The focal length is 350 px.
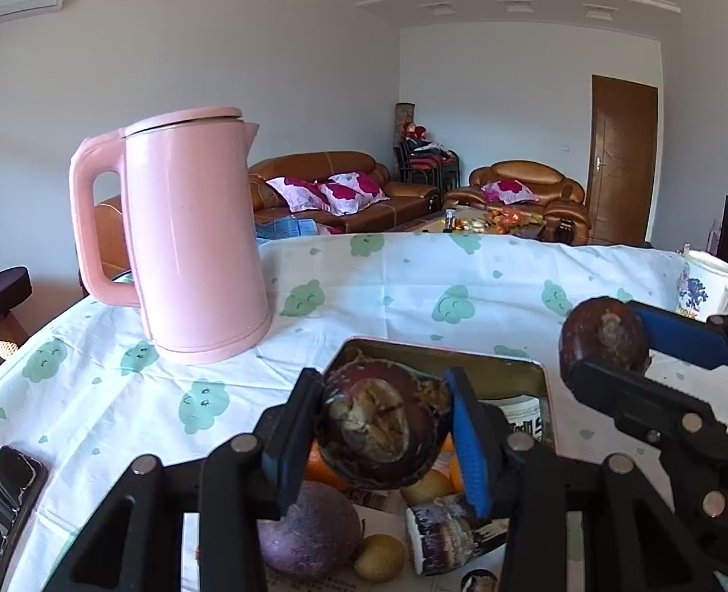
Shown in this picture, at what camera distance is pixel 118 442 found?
0.654 ft

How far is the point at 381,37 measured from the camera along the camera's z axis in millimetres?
3602

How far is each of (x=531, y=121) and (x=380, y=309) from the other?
4.260m

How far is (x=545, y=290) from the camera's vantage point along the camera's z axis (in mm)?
410

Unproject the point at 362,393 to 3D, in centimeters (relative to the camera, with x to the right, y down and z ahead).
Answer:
(-0.1, 2.8, 9.8)

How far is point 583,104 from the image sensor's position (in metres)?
3.050

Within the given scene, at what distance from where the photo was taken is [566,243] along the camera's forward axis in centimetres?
278.2

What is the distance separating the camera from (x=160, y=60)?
1.711 m

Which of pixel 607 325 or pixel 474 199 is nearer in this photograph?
pixel 607 325

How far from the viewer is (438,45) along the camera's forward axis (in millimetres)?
3677

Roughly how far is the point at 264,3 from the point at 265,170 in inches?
65.06

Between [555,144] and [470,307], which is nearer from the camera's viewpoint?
[470,307]

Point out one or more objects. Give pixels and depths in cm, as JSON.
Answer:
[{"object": "tall pink kettle", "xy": [188, 236], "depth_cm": 27.4}, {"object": "purple fruit", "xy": [310, 536], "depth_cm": 11.6}, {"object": "small yellow fruit", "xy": [379, 557], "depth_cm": 12.5}]

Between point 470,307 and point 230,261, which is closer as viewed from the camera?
point 230,261

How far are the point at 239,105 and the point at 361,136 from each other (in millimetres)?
1733

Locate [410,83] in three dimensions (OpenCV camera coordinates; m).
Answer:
(0.608, -2.925, 4.106)

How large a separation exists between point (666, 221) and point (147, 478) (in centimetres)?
434.0

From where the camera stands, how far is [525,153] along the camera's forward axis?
144.57 inches
